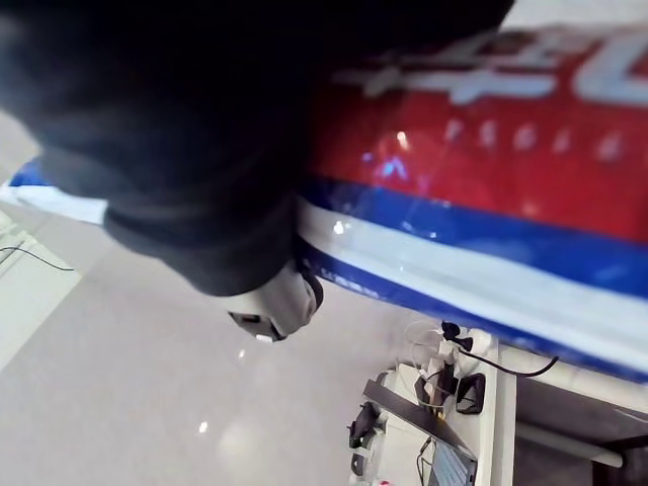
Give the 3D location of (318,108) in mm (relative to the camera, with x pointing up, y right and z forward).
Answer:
(31, 1, 66)

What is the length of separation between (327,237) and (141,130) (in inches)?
1.73

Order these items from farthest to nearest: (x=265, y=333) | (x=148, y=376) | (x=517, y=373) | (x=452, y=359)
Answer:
(x=148, y=376) > (x=452, y=359) > (x=517, y=373) > (x=265, y=333)

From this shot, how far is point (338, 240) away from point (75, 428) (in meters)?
1.236

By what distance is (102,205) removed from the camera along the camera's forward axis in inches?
3.10

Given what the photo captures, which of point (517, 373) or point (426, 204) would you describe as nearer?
point (426, 204)

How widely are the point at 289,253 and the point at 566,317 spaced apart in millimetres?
61

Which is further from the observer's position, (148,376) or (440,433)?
(148,376)

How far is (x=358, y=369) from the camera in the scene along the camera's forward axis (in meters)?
1.151

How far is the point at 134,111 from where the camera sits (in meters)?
0.046

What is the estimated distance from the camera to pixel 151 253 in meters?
0.072

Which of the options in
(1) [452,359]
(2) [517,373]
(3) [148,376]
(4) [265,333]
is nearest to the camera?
(4) [265,333]

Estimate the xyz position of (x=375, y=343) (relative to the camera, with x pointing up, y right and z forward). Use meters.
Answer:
(-0.323, 0.217, 1.113)

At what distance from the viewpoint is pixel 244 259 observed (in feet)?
0.244

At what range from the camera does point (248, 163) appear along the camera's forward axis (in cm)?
6.0

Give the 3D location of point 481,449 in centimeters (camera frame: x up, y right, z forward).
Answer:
(-36.9, 31.5, 57.8)

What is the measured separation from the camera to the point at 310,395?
42.26 inches

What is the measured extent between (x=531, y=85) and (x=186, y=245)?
7.2 centimetres

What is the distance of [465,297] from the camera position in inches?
2.50

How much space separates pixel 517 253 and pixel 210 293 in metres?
0.072

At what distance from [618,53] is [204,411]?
116.3cm

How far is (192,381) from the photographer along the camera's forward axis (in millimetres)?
1027

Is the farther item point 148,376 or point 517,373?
point 148,376
